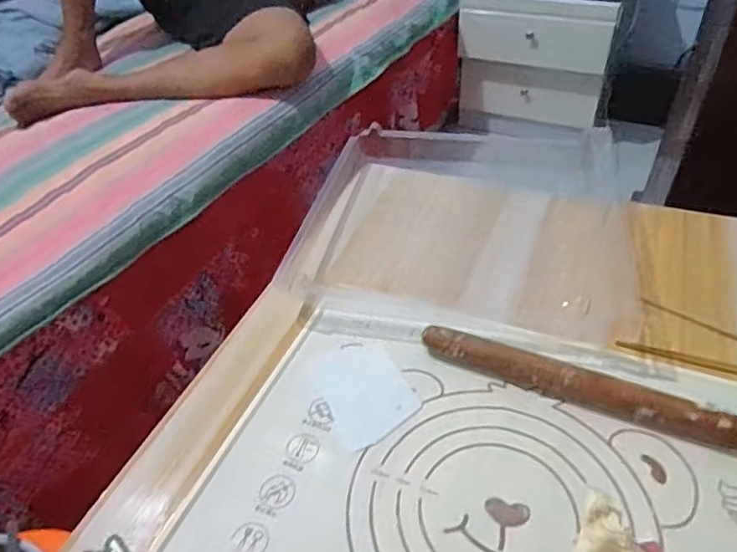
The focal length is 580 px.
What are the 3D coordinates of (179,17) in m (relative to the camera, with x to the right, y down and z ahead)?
(-0.480, -0.659, 1.462)

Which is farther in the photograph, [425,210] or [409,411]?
[425,210]

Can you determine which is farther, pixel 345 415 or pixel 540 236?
pixel 540 236

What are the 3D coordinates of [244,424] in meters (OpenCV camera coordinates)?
(-0.115, 0.138, 0.538)

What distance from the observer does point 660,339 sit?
588 millimetres

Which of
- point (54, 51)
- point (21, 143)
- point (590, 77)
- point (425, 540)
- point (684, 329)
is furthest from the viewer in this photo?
point (590, 77)

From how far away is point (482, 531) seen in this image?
45.1 cm

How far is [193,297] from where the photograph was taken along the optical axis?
3.412 feet

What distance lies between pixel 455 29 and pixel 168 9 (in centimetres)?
82.1

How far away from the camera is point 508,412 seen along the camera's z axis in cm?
53.1

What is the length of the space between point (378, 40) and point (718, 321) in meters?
1.100

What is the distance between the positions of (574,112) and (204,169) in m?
1.254

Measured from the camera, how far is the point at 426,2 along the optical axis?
1.640 meters

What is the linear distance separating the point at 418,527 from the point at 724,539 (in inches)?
8.84

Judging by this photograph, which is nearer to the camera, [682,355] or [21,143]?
[682,355]

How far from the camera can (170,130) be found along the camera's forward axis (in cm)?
108.3

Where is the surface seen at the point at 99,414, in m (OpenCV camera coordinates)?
(-0.431, 0.222, 0.915)

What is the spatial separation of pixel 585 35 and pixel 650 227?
1.112 m

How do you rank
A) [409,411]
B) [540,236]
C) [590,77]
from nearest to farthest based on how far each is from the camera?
1. [409,411]
2. [540,236]
3. [590,77]

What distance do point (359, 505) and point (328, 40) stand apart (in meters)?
1.185

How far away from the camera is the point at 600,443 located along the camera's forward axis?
0.503 meters

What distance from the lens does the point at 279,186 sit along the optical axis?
1.190 m

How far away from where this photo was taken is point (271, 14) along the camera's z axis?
46.10 inches
